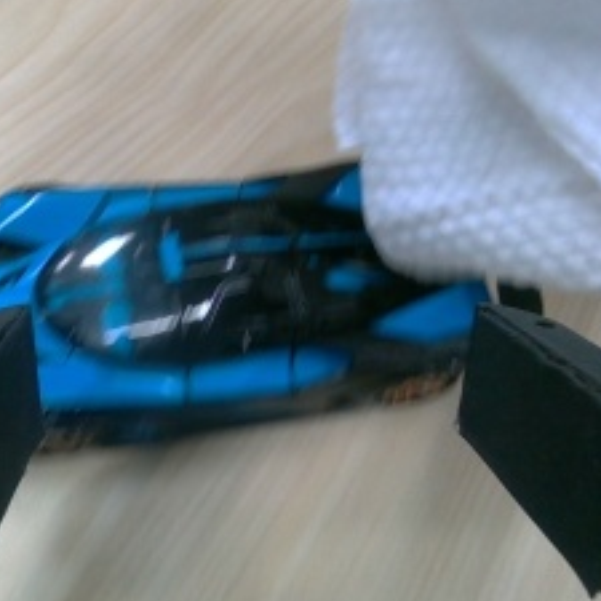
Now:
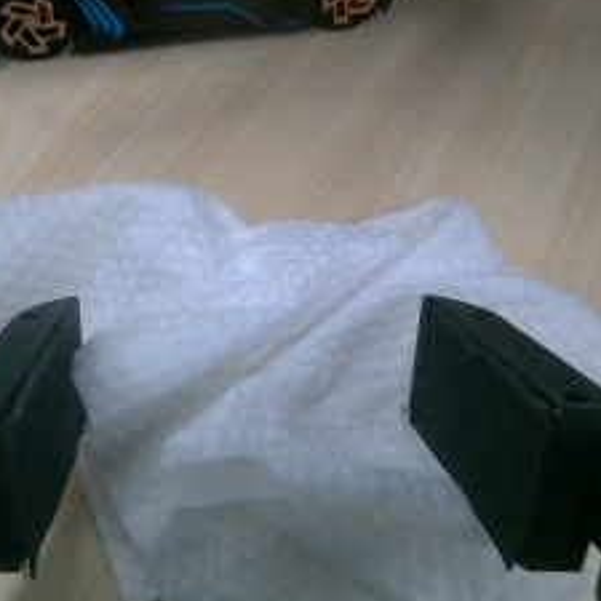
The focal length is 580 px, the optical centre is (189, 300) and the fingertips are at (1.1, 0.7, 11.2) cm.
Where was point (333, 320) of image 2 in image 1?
out of view
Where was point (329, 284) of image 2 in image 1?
out of view
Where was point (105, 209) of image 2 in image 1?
out of view
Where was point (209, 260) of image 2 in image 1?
out of view
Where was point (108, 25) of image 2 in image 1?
[140, 433]
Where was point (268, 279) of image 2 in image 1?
out of view
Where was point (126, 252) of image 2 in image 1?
out of view
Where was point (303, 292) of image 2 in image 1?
out of view
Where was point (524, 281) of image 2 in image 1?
out of view
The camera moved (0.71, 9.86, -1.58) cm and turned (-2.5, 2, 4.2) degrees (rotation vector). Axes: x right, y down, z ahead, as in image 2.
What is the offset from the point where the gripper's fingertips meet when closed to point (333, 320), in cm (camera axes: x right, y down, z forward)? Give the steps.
Match in image 1: out of view, so can't triangulate
Depth ≈ 10.4 cm
Right of the camera = (x − centre x) × depth ÷ focal length = (333 − 189) × 10.4 ÷ 580 = 2.6 cm
Down from the camera = (y − centre y) × depth ÷ focal length = (320 − 300) × 10.4 ÷ 580 = 0.4 cm
Offset = (right, down, depth) − fingertips = (2.6, 0.4, 10.4) − (1.1, 0.7, 11.2) = (1.5, -0.3, -0.8) cm
Between the fingers? yes
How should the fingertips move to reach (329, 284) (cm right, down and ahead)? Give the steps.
Match in image 1: out of view, so can't triangulate
Depth ≈ 10.6 cm
Right of the camera = (x − centre x) × depth ÷ focal length = (329 − 189) × 10.6 ÷ 580 = 2.6 cm
Down from the camera = (y − centre y) × depth ÷ focal length = (284 − 300) × 10.6 ÷ 580 = -0.3 cm
Offset = (right, down, depth) − fingertips = (2.6, -0.3, 10.6) − (1.1, 0.7, 11.2) = (1.5, -1.0, -0.6) cm
Between the fingers? maybe
